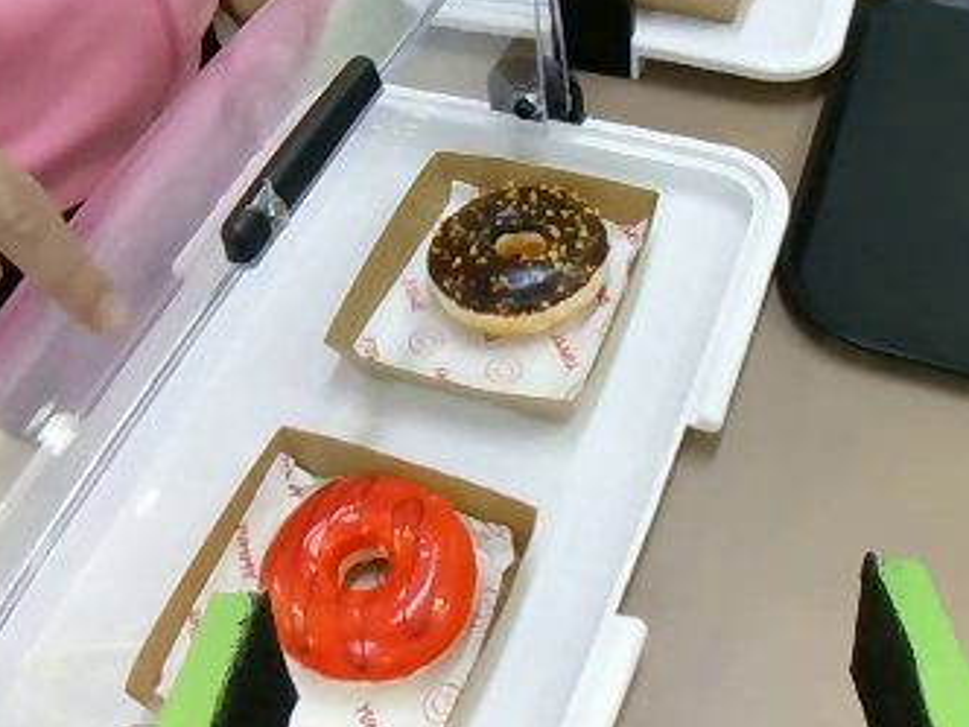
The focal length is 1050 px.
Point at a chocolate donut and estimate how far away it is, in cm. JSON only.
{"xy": [523, 252], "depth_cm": 53.6}
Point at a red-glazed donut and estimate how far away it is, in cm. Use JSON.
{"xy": [380, 632], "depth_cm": 40.4}
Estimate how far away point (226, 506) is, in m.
0.45
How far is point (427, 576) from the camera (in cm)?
41.6
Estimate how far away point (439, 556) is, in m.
0.42
